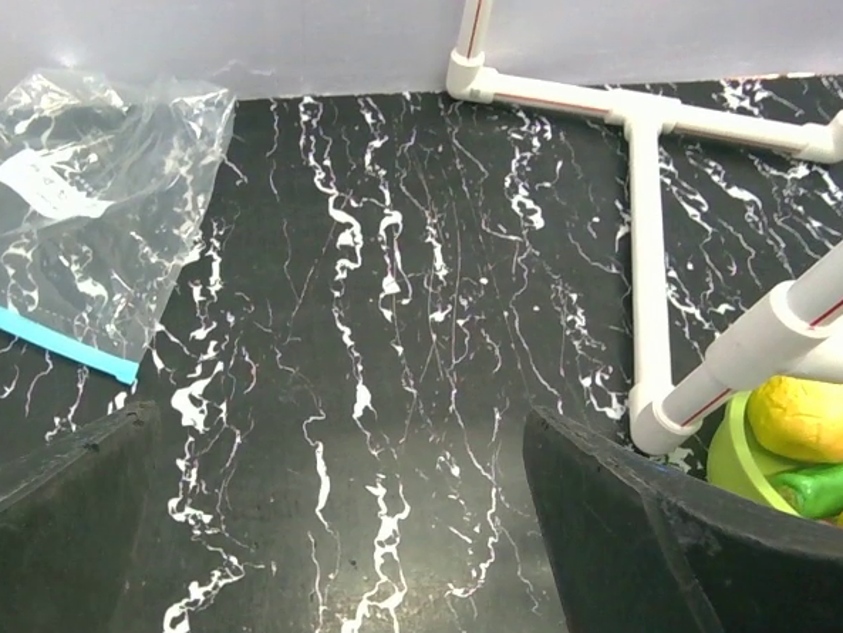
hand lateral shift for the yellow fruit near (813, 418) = right 306 mm
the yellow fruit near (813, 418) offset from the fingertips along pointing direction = 135 mm
